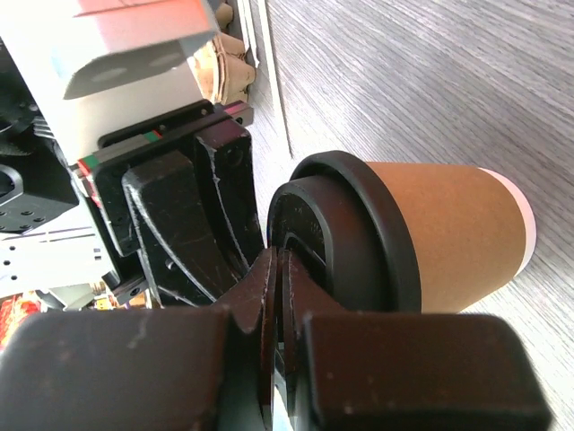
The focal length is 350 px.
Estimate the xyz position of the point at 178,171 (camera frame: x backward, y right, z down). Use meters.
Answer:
(-0.126, -0.039, -0.016)

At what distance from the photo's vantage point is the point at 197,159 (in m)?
0.14

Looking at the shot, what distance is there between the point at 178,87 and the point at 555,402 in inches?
8.44

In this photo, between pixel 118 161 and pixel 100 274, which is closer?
pixel 118 161

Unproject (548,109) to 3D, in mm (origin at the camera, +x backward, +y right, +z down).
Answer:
(-145, 109, -44)

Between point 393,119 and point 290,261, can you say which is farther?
point 393,119

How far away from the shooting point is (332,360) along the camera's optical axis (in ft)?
0.10

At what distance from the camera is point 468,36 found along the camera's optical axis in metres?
0.17

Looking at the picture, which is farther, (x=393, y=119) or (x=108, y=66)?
(x=393, y=119)

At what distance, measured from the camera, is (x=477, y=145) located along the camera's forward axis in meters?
0.18

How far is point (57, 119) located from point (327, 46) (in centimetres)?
22.3

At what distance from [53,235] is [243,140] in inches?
15.38

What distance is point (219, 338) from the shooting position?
0.114 feet

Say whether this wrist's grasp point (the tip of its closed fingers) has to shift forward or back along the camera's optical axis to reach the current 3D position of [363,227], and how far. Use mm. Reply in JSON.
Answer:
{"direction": "back", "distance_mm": 36}

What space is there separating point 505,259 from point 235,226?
113 mm

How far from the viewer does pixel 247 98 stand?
450 millimetres

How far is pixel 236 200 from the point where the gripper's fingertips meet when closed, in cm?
3.1

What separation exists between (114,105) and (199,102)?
3.6cm

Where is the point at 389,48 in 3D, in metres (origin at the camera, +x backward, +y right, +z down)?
(-0.220, 0.064, -0.105)

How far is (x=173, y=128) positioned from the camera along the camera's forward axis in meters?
0.14

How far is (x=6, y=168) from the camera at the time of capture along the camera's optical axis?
0.19 metres

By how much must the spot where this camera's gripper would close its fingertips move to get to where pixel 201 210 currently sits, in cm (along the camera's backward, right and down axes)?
(1.0, -3.2, -2.0)

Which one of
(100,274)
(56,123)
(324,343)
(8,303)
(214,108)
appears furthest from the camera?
(8,303)

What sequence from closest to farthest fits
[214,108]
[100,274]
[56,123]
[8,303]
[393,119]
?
1. [56,123]
2. [214,108]
3. [393,119]
4. [100,274]
5. [8,303]

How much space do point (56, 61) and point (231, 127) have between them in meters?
0.06

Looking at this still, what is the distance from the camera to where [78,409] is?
0.03 metres

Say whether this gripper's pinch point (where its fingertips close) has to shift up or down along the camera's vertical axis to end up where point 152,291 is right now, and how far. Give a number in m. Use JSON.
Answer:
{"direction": "down", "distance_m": 0.022}
